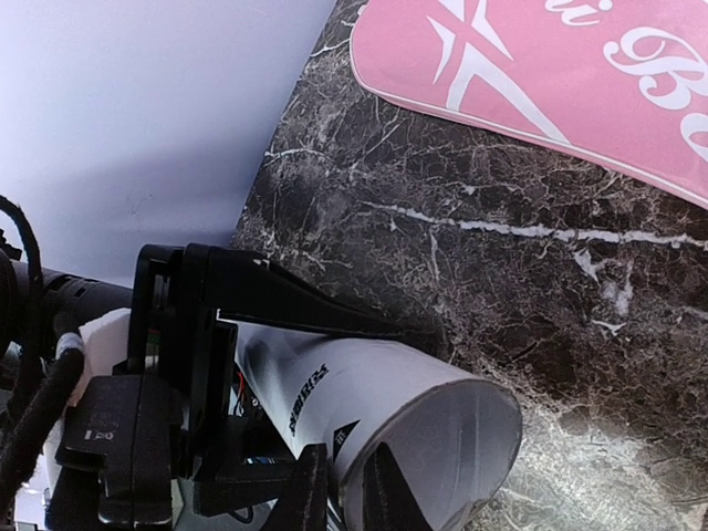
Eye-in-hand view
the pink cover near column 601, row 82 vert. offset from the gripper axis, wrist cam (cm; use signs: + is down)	-11.2
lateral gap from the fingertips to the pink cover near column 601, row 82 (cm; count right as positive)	+15.0
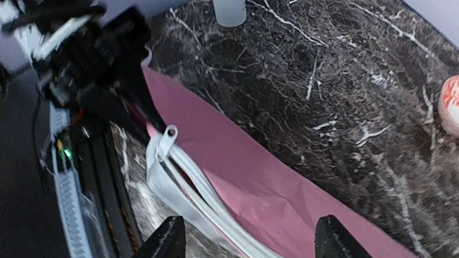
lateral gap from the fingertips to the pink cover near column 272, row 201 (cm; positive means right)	+1.9
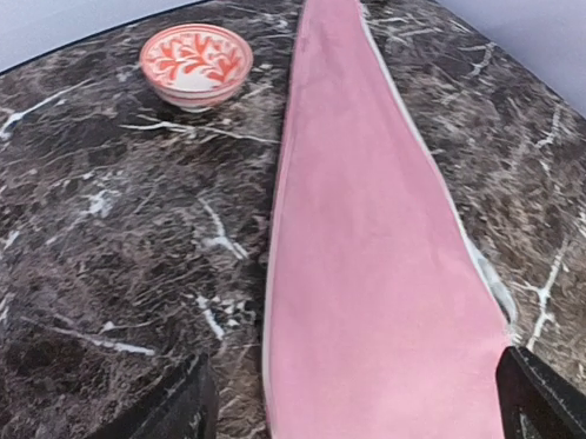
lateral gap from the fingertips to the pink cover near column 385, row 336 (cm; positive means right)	+2.6
